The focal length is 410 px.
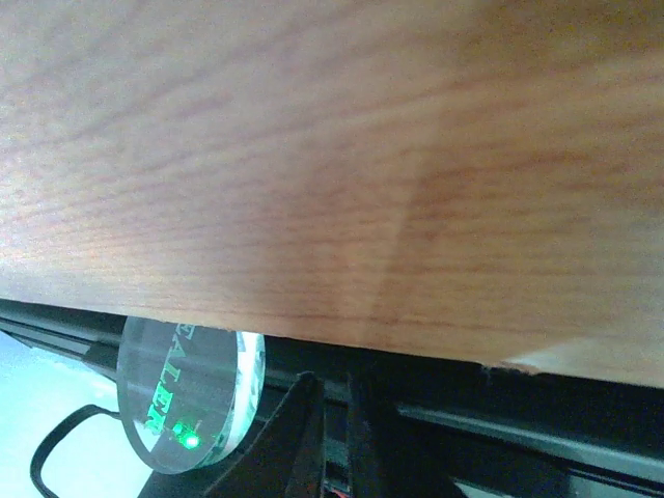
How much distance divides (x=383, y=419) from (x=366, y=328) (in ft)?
0.060

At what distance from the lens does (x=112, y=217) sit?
0.066 meters

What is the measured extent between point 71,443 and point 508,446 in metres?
0.427

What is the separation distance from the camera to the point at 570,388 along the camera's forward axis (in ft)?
0.254

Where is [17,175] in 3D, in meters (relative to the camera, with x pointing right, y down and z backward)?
(-0.054, -0.012, -0.068)

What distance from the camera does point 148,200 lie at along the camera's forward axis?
0.057 meters

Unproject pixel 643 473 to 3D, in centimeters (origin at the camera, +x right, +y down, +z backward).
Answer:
(5.4, 3.9, -6.9)

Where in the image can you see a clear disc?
[188, 394]

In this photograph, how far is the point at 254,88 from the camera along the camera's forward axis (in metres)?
0.034

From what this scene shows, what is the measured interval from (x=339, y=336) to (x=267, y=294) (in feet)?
0.046

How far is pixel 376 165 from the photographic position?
36 millimetres

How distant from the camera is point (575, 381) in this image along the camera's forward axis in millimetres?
78

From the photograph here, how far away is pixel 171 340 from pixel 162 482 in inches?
1.91

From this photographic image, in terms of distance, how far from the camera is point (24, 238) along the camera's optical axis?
0.308 feet

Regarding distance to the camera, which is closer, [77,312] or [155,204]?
[155,204]

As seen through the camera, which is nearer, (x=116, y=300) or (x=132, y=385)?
(x=116, y=300)

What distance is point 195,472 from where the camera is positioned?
135 millimetres

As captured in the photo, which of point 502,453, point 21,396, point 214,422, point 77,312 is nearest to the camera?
point 502,453
